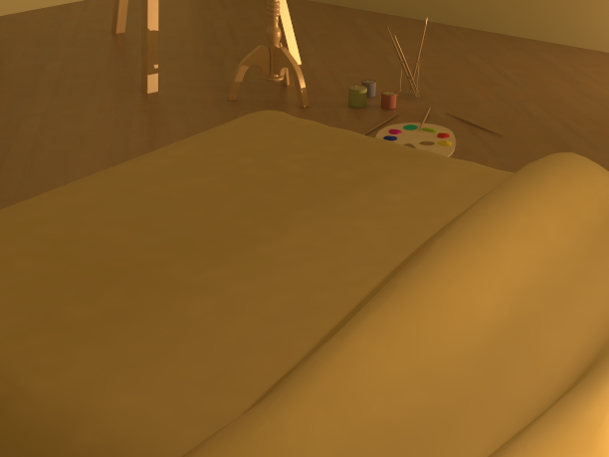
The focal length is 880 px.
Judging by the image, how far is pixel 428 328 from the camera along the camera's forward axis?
1180 millimetres

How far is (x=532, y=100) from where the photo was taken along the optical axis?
364 cm

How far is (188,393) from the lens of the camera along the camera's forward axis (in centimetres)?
111

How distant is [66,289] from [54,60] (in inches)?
116

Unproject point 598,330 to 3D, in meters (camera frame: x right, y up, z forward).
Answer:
(0.42, -0.15, 1.24)

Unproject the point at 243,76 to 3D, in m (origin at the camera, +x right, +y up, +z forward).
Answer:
(-0.24, 0.61, 3.53)

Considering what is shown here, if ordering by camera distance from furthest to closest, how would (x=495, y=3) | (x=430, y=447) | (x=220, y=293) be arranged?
(x=495, y=3) → (x=220, y=293) → (x=430, y=447)

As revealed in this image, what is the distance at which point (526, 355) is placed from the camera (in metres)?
1.19

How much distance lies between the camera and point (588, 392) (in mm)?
974

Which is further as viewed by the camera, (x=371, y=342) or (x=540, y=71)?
(x=540, y=71)

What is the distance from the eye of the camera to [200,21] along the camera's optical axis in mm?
4812

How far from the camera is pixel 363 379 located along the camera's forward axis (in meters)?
1.07

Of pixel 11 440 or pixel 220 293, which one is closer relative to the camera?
pixel 11 440

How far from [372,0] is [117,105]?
7.05ft

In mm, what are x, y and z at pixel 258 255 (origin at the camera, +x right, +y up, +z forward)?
(-75, -44, 1441)

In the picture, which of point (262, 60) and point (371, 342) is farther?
point (262, 60)

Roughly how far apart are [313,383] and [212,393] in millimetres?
145

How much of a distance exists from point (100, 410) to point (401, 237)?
2.07ft

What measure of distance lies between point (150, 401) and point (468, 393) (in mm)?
396

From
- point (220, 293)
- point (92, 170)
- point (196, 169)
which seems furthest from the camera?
point (92, 170)

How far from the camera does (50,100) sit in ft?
11.6

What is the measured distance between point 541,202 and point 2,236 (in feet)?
3.00

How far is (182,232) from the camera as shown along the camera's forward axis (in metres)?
1.52
